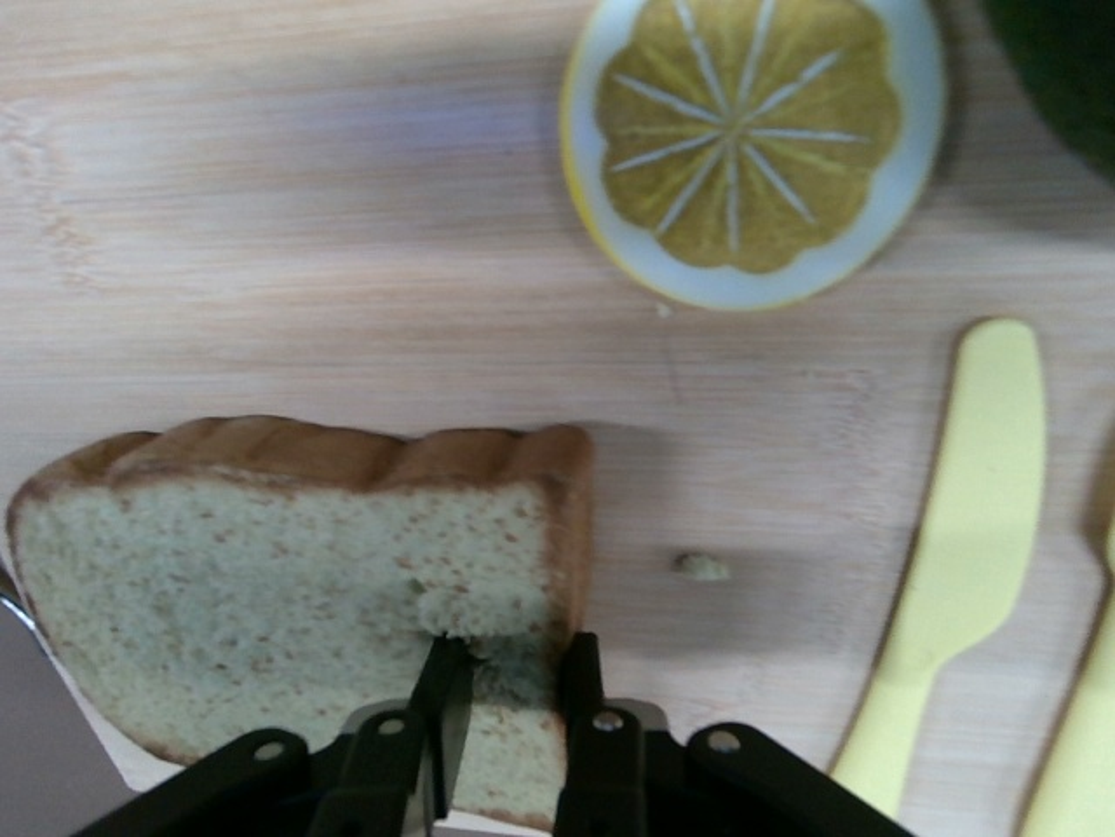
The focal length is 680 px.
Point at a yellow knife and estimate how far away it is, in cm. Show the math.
Location: (973, 548)
Edges: (913, 556), (1020, 588)
Apparent size = sqrt((1020 - 913)^2 + (588 - 556)^2) = 112 px
Real size: about 2.3 cm
Distance = focal length * real size / apparent size = 680 * 2.3 / 112 = 14.0 cm
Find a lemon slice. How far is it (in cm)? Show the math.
Location: (750, 140)
Edges: (563, 154), (934, 154)
Apparent size = 934 - 563 = 371 px
Real size: about 5.8 cm
Distance = focal length * real size / apparent size = 680 * 5.8 / 371 = 10.6 cm
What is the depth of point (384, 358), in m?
0.140
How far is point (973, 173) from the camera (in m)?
0.106
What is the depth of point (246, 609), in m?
0.159
